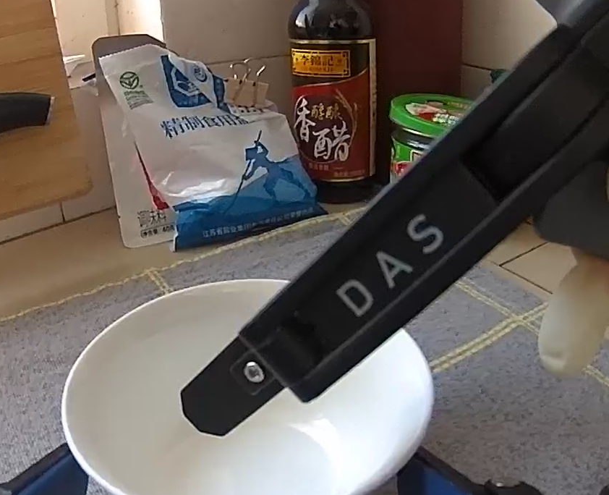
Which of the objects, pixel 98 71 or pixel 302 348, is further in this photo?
pixel 98 71

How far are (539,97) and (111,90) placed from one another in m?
0.333

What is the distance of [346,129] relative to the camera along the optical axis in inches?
15.49

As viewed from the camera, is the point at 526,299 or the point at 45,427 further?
the point at 526,299

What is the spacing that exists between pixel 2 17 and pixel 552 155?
33.2 cm

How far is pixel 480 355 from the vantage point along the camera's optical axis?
24.7 centimetres

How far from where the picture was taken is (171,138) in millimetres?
347

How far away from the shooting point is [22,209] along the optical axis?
0.953ft

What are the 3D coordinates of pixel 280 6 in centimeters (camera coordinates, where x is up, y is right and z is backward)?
(21.6, -1.6, -44.9)

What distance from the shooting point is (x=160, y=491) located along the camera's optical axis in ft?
0.483

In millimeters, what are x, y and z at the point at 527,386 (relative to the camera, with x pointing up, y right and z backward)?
(-60, 103, -226)

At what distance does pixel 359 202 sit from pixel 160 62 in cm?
18.4

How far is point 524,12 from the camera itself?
0.398 metres

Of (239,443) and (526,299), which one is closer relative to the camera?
(239,443)

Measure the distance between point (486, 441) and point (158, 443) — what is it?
12.7 cm

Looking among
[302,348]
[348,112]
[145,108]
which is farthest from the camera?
[348,112]

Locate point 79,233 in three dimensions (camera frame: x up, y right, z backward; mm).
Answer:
(14, -168, -382)

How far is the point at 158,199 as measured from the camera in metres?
0.368

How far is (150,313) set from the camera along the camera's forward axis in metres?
0.180

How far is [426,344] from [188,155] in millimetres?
197

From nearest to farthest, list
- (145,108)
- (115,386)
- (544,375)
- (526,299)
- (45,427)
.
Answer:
(115,386), (45,427), (544,375), (526,299), (145,108)

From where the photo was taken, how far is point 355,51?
1.223 ft

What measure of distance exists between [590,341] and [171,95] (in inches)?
12.70
